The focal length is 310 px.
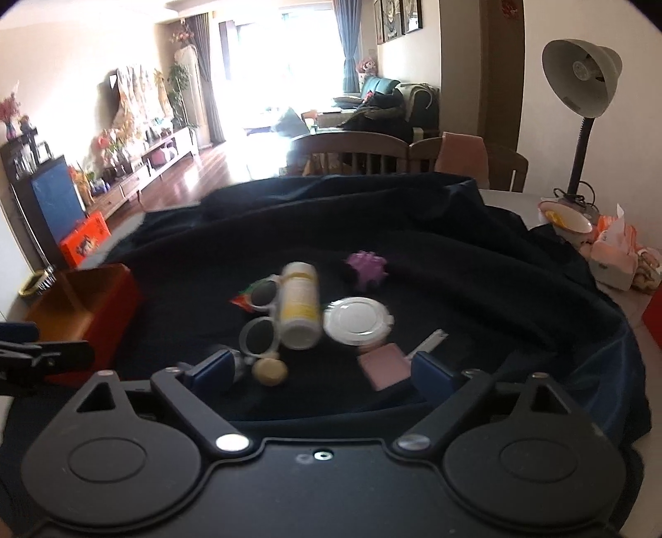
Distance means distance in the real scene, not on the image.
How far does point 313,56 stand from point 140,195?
10.362ft

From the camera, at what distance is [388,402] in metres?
0.270

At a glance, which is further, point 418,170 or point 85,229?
point 85,229

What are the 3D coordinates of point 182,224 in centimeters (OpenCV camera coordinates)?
(-29.9, -12.4, 58.8)

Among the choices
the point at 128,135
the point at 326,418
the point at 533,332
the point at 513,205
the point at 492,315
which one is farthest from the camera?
the point at 128,135

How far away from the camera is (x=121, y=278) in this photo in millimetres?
369

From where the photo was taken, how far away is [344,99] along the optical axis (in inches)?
146.23

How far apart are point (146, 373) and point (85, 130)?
3.226 metres

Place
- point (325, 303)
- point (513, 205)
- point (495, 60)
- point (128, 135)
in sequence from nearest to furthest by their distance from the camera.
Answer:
1. point (325, 303)
2. point (513, 205)
3. point (495, 60)
4. point (128, 135)

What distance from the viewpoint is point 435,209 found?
46.7cm

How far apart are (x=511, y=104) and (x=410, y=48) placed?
1052mm

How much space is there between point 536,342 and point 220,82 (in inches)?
197.62

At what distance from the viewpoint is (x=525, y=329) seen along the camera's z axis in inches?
11.06

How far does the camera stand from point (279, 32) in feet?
11.298

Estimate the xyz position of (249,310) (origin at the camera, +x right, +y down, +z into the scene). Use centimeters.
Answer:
(-9.1, 3.2, 36.0)

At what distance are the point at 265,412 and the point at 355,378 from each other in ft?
0.309

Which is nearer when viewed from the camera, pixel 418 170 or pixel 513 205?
pixel 513 205

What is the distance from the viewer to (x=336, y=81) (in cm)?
396.4

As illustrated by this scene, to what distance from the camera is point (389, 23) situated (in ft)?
7.916

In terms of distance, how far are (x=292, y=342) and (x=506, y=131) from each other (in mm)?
2341

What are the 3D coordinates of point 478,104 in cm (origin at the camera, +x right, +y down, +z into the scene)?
(106.6, -124.1, 168.8)

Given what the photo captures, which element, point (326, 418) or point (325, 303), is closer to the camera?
point (326, 418)

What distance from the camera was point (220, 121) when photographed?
13.276ft
